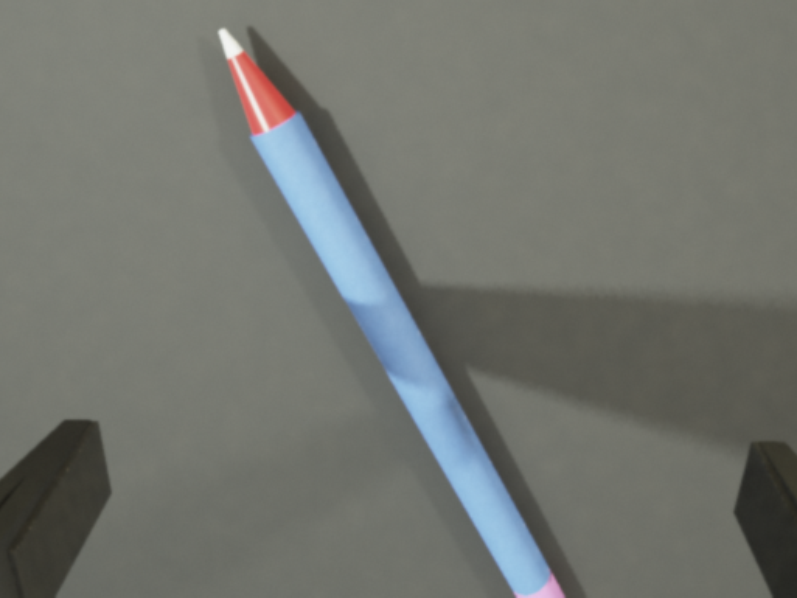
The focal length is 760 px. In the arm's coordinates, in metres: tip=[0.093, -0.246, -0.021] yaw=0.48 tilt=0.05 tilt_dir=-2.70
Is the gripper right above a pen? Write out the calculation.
Pen: at (387, 323)
Where the gripper would land: (441, 297)
Error right in the image ~ -0.009 m
Error up in the image ~ -0.001 m
Image right, in the arm's axes = (cos(yaw), sin(yaw)) = (cos(0.48), sin(0.48)) = (0.887, 0.462)
Image up, in the arm's axes = (-sin(yaw), cos(yaw)) = (-0.462, 0.887)
Move = error right * image right + error up * image up = -0.009 * (0.887, 0.462) + (-0.001) * (-0.462, 0.887) = (-0.008, -0.005) m
Target = tip + move = (0.093, -0.246) + (-0.008, -0.005) = (0.085, -0.251) m
Distance to move = sqrt((-0.008)**2 + (-0.005)**2) = 0.009 m
Lined up (within 0.02 m)? 0.009 < 0.02, so yes
